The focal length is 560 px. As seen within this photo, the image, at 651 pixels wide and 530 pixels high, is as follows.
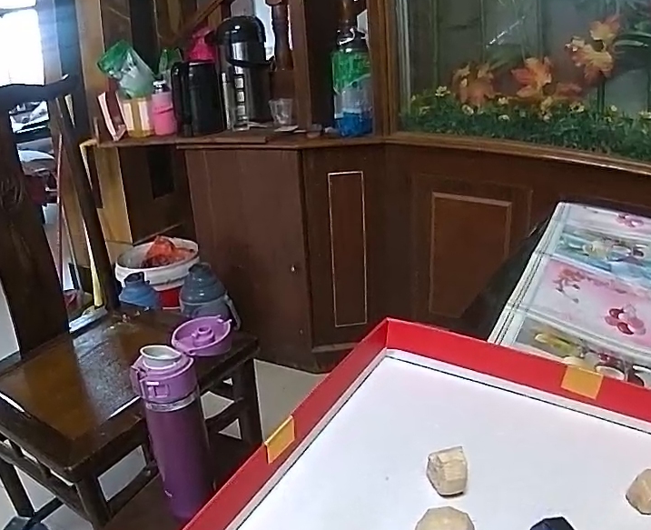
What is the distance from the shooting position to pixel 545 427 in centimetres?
30.3

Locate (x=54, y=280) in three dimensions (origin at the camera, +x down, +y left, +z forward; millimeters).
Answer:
(16, 517, 989)

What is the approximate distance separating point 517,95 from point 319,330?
2.990ft

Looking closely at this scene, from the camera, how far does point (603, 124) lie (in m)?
1.326

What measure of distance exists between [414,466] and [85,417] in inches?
25.78

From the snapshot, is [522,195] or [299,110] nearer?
[522,195]

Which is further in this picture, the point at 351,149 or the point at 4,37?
the point at 4,37

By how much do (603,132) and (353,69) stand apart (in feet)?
2.261

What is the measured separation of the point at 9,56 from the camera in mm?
4157

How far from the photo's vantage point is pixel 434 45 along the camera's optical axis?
4.868 ft

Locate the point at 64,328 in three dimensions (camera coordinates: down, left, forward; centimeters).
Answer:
(11.4, 51.5, 101.9)

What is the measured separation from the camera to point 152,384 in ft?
1.703

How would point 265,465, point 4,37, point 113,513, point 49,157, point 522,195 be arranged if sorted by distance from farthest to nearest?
point 4,37
point 49,157
point 522,195
point 113,513
point 265,465

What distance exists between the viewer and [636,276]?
1.771 feet

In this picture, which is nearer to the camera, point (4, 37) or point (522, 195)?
point (522, 195)

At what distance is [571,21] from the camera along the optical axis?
1261 mm

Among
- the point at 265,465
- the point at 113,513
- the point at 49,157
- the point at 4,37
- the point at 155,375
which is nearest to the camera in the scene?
the point at 265,465

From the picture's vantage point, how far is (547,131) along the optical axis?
4.541ft

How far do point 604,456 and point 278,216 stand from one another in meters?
1.395

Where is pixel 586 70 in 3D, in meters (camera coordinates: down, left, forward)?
(-0.522, -0.668, 1.277)

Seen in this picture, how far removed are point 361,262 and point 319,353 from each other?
1.037 feet

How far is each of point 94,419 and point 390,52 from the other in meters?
1.224

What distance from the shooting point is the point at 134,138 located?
1811 mm
